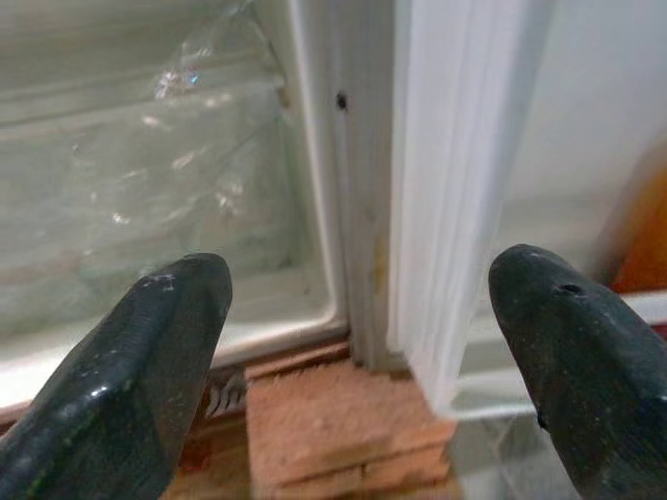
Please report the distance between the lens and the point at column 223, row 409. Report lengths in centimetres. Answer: 61.5
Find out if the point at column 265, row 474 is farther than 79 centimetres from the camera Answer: No.
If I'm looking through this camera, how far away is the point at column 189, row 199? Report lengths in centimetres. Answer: 39.6
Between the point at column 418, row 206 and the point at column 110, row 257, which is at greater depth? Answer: point at column 110, row 257
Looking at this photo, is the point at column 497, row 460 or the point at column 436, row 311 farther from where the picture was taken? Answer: point at column 497, row 460
